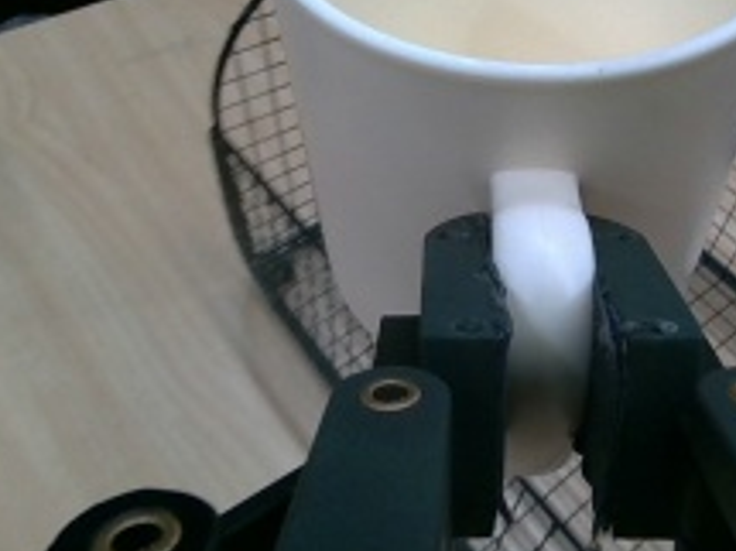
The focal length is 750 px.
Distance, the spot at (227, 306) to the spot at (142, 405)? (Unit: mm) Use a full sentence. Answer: The spot at (227, 306) and the spot at (142, 405) are 60 mm apart.
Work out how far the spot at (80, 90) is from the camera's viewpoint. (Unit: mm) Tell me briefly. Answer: The depth of the spot at (80, 90) is 478 mm.
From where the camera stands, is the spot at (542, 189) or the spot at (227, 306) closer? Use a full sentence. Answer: Of the spot at (542, 189) and the spot at (227, 306), the one in front from the camera's view is the spot at (542, 189).
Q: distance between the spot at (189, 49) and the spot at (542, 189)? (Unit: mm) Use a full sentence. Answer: distance from the spot at (189, 49) to the spot at (542, 189) is roughly 456 mm
